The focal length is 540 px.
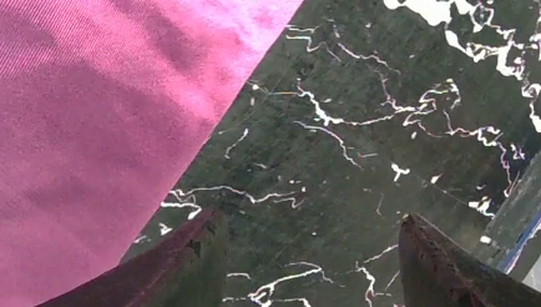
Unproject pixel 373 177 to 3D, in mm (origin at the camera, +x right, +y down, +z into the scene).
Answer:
(50, 12, 257)

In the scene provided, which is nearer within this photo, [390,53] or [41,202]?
[41,202]

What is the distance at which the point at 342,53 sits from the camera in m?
0.207

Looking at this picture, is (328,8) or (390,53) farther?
(390,53)

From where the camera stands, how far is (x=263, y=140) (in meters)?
0.206

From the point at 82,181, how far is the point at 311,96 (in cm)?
8.8

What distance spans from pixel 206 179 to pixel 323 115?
0.178 feet

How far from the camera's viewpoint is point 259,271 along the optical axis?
0.243 metres

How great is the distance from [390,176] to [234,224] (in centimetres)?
8.8

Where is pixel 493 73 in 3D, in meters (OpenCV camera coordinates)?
(0.117, -0.042, 0.273)

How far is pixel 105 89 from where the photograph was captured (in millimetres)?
162

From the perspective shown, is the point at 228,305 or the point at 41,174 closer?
the point at 41,174

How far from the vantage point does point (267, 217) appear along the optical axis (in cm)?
22.9

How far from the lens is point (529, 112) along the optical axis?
12.46 inches

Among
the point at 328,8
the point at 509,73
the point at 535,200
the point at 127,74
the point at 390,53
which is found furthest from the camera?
the point at 535,200

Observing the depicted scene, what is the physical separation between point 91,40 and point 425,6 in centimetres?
13.6

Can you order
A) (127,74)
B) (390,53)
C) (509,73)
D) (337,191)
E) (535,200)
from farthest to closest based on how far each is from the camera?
(535,200), (509,73), (337,191), (390,53), (127,74)

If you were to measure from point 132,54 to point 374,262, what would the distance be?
0.189 m

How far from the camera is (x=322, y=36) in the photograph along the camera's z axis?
0.650ft

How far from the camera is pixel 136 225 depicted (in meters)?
0.192

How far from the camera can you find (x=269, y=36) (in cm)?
18.5

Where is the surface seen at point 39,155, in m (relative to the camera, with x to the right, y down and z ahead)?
(-0.066, 0.001, 0.161)

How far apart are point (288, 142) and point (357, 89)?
0.037m
